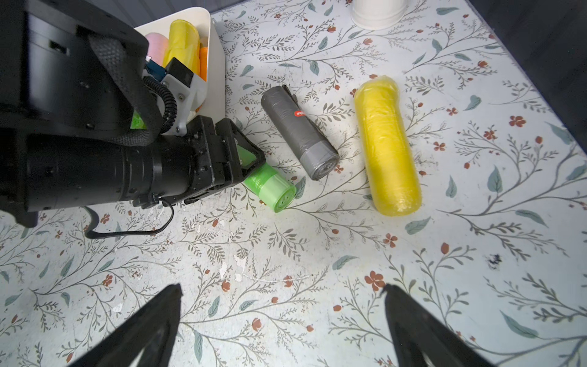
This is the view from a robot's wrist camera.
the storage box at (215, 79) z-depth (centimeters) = 33.6
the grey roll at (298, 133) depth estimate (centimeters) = 27.8
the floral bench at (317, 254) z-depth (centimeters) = 25.5
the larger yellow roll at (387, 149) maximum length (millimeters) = 165
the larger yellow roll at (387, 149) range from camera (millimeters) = 236
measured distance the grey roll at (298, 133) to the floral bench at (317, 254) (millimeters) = 148
